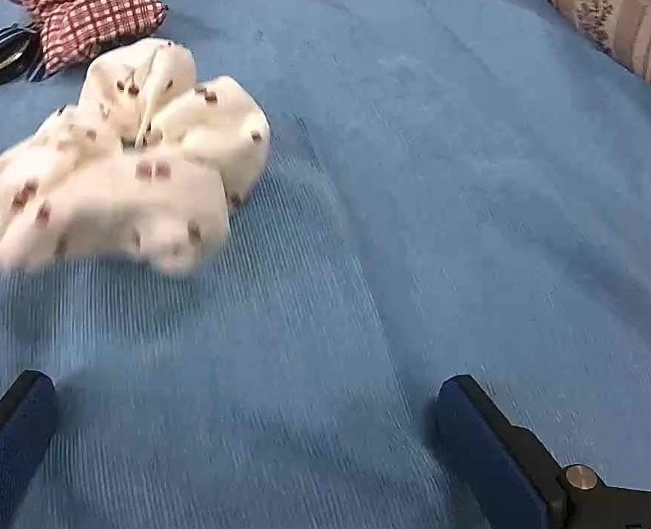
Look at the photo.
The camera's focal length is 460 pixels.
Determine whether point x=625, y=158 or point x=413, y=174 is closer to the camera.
point x=413, y=174

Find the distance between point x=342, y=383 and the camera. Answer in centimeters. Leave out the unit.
11.5

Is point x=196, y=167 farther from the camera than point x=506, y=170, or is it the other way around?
point x=506, y=170

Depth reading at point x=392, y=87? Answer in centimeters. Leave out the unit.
19.9

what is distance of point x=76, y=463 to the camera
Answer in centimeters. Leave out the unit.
8.8

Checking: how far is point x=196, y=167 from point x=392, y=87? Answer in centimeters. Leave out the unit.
12.6

